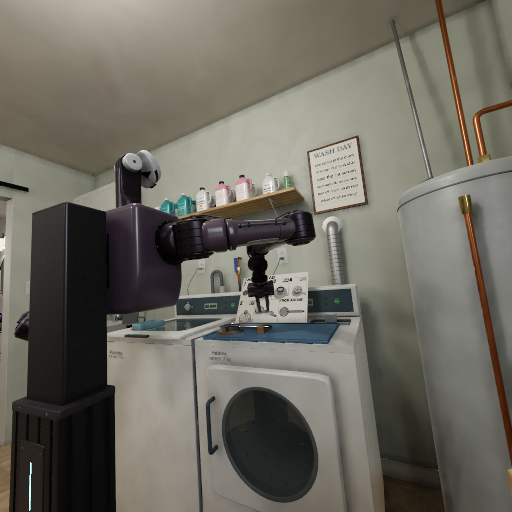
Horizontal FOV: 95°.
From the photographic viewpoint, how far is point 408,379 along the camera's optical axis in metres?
1.301

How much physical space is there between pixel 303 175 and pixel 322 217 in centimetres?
33.5

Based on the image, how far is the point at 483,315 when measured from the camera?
0.738 metres

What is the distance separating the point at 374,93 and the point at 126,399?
2271 millimetres

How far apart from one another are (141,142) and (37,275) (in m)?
2.113

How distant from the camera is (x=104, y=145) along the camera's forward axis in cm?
221.1

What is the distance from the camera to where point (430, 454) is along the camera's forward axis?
1.238 m

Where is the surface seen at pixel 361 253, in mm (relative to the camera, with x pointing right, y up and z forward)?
(649, 15, 1448)

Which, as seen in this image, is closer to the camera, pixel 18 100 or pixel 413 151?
pixel 413 151

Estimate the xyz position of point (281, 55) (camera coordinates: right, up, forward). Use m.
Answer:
(0.160, 1.256, 1.474)

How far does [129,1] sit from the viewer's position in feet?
3.730

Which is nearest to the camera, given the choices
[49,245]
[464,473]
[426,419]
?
[49,245]

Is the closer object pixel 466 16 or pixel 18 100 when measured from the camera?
pixel 466 16

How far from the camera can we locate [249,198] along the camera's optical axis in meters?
1.548

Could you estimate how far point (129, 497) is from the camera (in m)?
1.160

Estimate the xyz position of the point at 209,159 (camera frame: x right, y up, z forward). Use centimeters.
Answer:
(-40.0, 83.1, 202.5)

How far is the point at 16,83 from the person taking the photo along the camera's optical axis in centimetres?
151.3

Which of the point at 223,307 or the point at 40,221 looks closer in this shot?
the point at 40,221

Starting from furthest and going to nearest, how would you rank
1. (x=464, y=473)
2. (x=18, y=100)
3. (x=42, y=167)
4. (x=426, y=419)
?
1. (x=42, y=167)
2. (x=18, y=100)
3. (x=426, y=419)
4. (x=464, y=473)

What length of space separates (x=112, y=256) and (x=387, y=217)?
4.653 feet

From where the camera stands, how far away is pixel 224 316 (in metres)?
1.600

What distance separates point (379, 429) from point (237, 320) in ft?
3.354

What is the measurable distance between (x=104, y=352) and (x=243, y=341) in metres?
0.519
